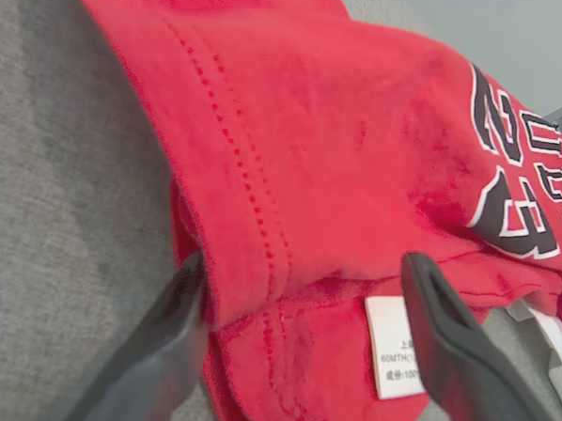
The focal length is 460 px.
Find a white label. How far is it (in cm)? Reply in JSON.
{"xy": [395, 366], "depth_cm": 13.8}
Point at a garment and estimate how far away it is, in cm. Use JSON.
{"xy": [357, 156], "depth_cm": 13.2}
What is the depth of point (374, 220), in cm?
13.7
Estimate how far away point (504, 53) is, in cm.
69.9
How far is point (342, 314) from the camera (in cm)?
13.2
